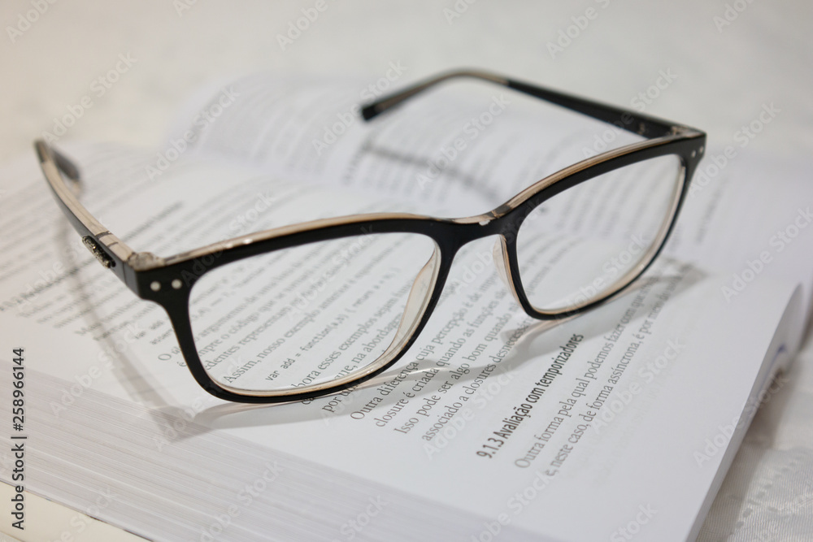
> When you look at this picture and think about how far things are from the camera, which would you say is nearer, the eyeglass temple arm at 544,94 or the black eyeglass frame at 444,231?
the black eyeglass frame
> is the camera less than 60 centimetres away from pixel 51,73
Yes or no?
yes
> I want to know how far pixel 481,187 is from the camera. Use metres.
0.258 metres
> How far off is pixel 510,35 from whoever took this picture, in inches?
14.4 inches
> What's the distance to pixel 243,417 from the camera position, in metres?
0.173 metres
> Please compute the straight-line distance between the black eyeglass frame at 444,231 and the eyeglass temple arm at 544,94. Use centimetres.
10.6 centimetres
